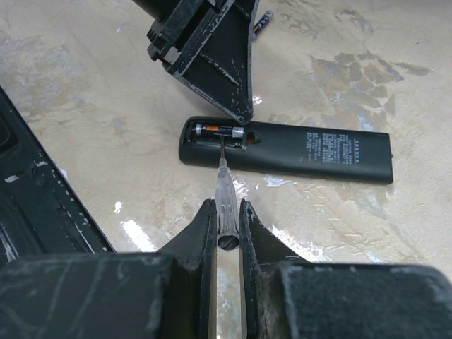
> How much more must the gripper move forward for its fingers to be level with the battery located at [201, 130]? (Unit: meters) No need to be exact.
0.10
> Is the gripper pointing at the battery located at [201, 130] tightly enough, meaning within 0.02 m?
no
